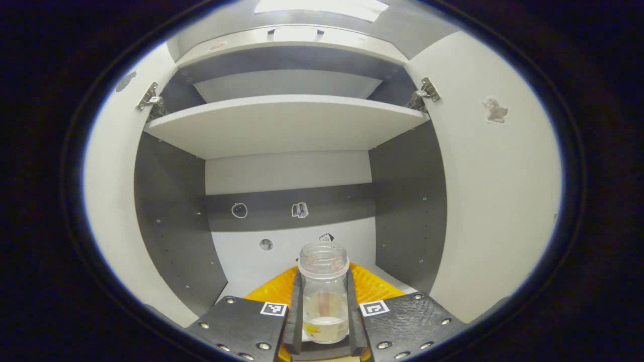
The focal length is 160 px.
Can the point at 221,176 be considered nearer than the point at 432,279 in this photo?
No

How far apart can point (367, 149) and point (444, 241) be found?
38.5 centimetres

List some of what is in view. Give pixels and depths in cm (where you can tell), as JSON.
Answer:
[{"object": "cabinet", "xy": [282, 176], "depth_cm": 45.5}, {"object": "pale shelf", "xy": [284, 123], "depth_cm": 26.4}, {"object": "bottle", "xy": [323, 296]}]

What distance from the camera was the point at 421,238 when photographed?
0.989 feet

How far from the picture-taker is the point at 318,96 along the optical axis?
0.204 m

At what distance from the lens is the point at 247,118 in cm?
22.4

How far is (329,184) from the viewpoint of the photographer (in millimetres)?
487

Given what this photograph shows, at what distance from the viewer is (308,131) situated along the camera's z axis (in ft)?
1.047

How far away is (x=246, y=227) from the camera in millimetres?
417

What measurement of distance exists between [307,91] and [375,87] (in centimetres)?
19.9

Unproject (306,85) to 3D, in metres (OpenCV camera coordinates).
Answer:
(-0.039, -0.304, 0.357)

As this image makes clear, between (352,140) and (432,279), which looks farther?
(352,140)

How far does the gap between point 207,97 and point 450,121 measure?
58.7 cm

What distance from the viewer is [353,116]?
0.257 meters

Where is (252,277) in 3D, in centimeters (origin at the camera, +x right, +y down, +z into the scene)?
(-22.2, 34.2, 40.1)

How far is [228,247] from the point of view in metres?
0.396

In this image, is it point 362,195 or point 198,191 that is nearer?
point 198,191

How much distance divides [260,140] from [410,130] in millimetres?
343
